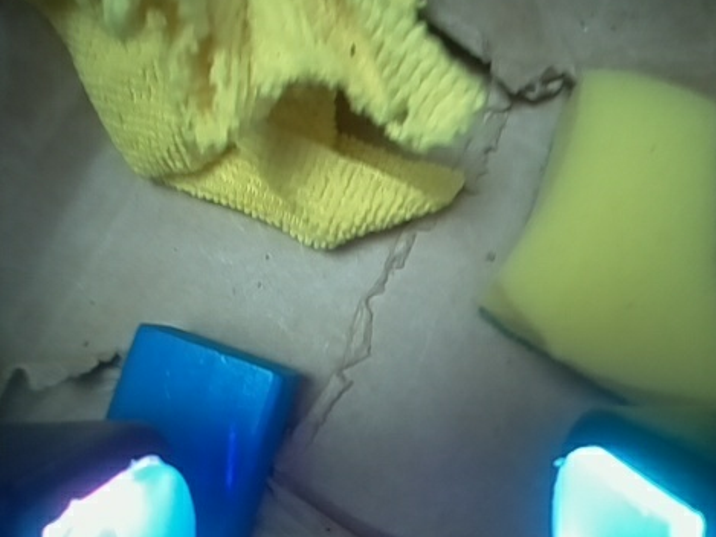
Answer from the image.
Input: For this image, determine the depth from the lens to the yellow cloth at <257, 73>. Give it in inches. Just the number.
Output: 2.8
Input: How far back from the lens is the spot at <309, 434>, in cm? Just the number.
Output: 10.0
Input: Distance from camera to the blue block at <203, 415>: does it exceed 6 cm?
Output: yep
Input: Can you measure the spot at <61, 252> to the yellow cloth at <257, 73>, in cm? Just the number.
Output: 6.6
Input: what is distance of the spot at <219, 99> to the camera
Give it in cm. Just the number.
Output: 6.9
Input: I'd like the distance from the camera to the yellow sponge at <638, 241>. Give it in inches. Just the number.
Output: 3.2
